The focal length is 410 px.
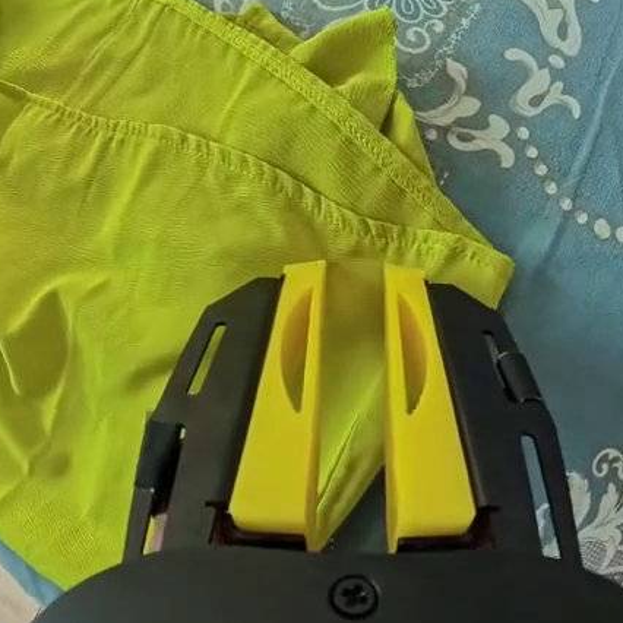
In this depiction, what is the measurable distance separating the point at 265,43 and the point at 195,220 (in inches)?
5.12

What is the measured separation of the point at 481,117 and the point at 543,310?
13.6 cm

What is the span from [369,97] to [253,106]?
0.079m

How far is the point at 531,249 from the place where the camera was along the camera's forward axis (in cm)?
23.2

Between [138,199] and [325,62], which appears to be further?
[138,199]

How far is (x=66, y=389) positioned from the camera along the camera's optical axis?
28.3cm

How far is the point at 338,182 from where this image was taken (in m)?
0.230

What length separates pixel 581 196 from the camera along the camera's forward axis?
227mm

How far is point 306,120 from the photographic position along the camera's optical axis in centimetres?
23.2

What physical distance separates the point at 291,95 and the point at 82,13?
256mm

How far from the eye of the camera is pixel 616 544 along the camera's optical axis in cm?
21.3

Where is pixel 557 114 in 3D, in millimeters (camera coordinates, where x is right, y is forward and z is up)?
(170, 230, 136)

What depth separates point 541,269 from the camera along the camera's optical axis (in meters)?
0.231

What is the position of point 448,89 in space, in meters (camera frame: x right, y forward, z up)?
(0.092, 0.245, 0.152)

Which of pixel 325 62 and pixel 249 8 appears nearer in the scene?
pixel 325 62

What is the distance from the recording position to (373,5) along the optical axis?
25.4 cm

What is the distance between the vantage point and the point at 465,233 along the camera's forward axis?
8.63 inches

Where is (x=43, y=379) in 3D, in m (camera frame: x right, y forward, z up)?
(-0.209, 0.282, -0.055)

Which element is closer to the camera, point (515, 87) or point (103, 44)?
point (515, 87)

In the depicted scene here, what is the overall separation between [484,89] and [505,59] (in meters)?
0.034

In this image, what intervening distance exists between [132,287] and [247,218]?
0.097 meters
